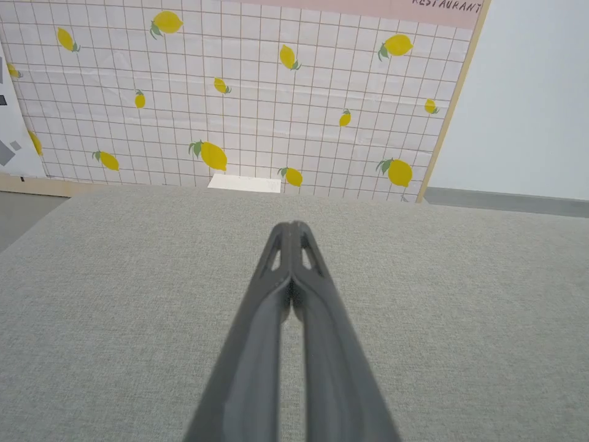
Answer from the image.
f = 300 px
Q1. Quick one: depth of point (207, 333)?
Options: 13.1 cm | 7.0 cm | 3.7 cm | 24.6 cm
A1. 24.6 cm

Q2. Point (392, 387) to point (464, 185), how far?
Options: 115.4 cm | 535.9 cm | 248.7 cm
A2. 115.4 cm

Q3. Can you tell how far point (455, 366) is from the camera?
Options: 16.5 cm | 11.1 cm | 24.3 cm
A3. 24.3 cm

Q4. Estimate the extra distance from the camera to point (464, 185) compared with point (200, 122).
Options: 31.2 cm | 14.2 cm
A4. 31.2 cm

Q5. What is the direct line distance between point (200, 122) and point (294, 112)?
Options: 48.7 cm | 27.9 cm | 16.0 cm
A5. 27.9 cm

Q6. closer to camera: point (294, 112) or point (392, 387)?
Options: point (294, 112) | point (392, 387)
A6. point (392, 387)

